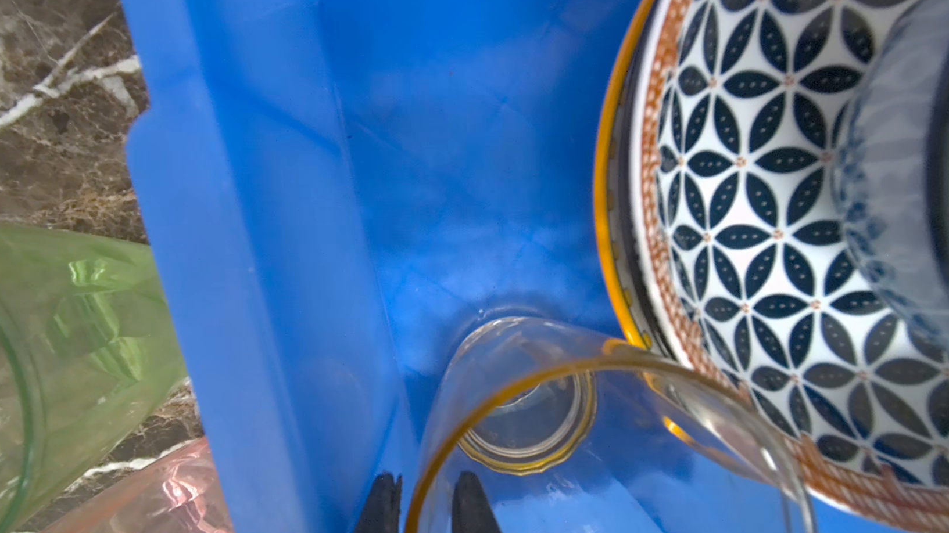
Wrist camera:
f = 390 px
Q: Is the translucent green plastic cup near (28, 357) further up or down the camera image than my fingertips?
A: Up.
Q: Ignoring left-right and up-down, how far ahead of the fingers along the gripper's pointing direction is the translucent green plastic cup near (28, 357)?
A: About 0.011 m.
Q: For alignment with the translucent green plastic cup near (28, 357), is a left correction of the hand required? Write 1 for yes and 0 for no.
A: 1
